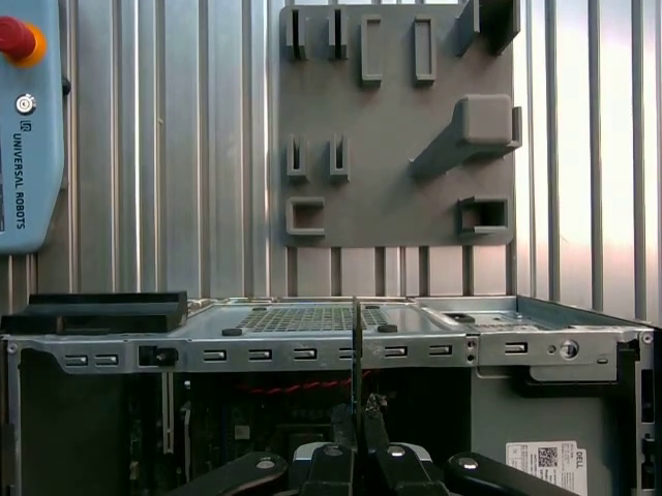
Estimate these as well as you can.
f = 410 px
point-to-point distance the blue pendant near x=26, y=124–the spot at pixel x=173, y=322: 10 in
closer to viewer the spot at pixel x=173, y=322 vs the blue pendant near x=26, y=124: the spot at pixel x=173, y=322
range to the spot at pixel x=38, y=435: 9 in
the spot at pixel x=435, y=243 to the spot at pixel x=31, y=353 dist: 12 in
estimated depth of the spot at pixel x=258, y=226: 15 in
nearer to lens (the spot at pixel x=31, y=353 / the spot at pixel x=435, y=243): the spot at pixel x=31, y=353
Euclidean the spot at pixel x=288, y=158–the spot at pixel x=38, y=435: 10 in
